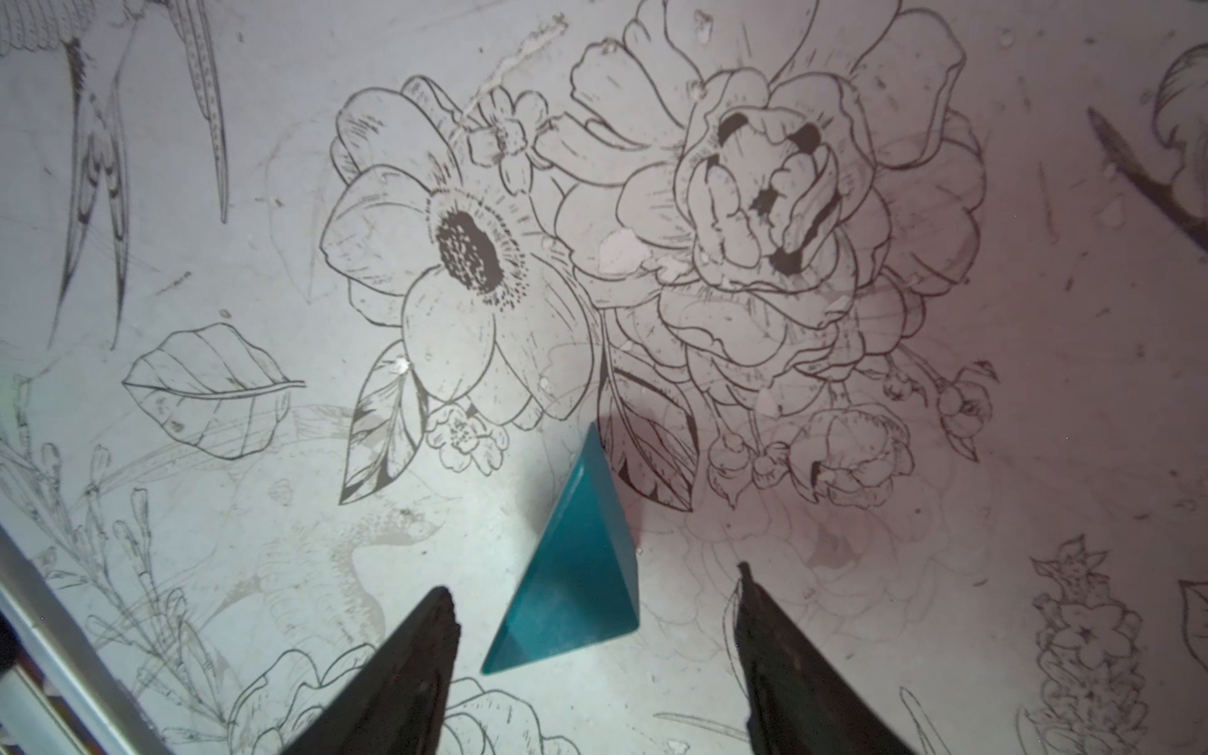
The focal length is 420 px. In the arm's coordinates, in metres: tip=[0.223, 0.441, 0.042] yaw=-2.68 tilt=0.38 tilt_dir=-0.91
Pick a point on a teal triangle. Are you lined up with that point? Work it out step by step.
Teal triangle: pixel (576, 576)
Spot straight below the gripper: (597, 609)
Gap right in the image ≈ -0.004 m
Gap up in the image ≈ 0.007 m
Image right, in the arm's axes = (cos(yaw), sin(yaw)) = (cos(-2.68), sin(-2.68)) = (-0.895, -0.445)
Image up, in the arm's axes = (-sin(yaw), cos(yaw)) = (0.445, -0.895)
Move = gap right · image right + gap up · image up = -0.004 · (-0.895, -0.445) + 0.007 · (0.445, -0.895) = (0.007, -0.004) m
Target = tip + move = (0.223, 0.441) + (0.007, -0.004) = (0.230, 0.437) m
Length of the move = √(0.007² + (-0.004)²) = 0.008 m
Lined up (within 0.02 m)? 0.008 < 0.02, so yes
